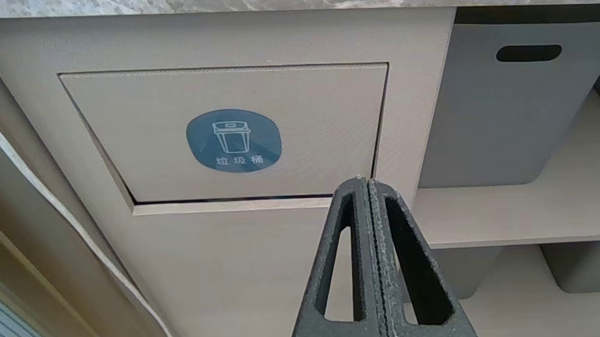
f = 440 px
<question>Swinging the camera left or right would put the built-in trash bin at (528, 54) closer to the centre of view. Which is it?
(A) left
(B) right</question>
<answer>B</answer>
<question>Suppose two copies of the built-in trash bin at (528, 54) slid sideways at the same speed in opposite directions. Which way, left or right, is the one that exits the photo first going?
(A) left
(B) right</question>
<answer>B</answer>
